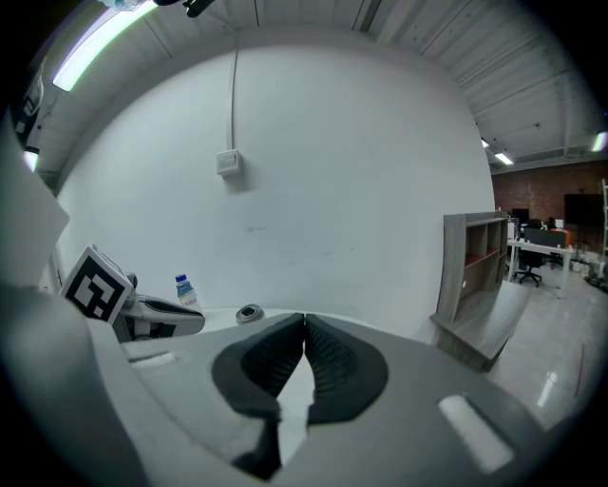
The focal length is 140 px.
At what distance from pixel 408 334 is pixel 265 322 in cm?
103.0

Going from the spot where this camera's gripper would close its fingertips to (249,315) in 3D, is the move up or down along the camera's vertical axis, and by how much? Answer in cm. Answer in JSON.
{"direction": "down", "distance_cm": 12.9}

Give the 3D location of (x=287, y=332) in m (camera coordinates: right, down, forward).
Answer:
(-0.012, 0.059, 0.085)

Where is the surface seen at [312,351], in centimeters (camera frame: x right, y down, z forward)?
(0.5, 7.9, 8.9)

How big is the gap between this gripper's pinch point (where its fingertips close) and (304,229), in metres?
0.464

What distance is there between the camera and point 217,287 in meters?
0.552

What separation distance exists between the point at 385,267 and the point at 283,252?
0.467m

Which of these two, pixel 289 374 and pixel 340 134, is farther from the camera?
pixel 340 134

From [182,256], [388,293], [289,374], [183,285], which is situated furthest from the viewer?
[388,293]

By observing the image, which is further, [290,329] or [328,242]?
[328,242]

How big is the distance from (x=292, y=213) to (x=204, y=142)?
0.512 m

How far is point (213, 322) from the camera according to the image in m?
0.459

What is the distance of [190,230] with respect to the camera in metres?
0.516

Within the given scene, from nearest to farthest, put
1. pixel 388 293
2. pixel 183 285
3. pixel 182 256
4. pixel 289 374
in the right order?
pixel 289 374 < pixel 183 285 < pixel 182 256 < pixel 388 293

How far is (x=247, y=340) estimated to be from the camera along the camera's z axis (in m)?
0.063

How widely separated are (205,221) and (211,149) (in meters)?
0.308

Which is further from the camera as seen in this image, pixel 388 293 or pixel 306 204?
pixel 388 293

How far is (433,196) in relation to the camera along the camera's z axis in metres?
0.603

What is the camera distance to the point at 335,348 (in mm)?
67

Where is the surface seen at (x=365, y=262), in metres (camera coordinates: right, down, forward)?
(0.264, 0.085, 0.598)

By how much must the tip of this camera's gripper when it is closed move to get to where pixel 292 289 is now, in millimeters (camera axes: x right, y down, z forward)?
(-47, 143, 474)

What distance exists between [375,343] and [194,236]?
68.8cm

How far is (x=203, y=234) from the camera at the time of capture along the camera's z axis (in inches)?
20.63

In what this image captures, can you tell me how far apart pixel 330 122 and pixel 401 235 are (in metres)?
0.607

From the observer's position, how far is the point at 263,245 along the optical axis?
21.72 inches

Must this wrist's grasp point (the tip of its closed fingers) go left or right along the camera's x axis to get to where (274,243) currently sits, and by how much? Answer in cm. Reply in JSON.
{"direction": "left", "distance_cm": 11.5}

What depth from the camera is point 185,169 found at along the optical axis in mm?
482
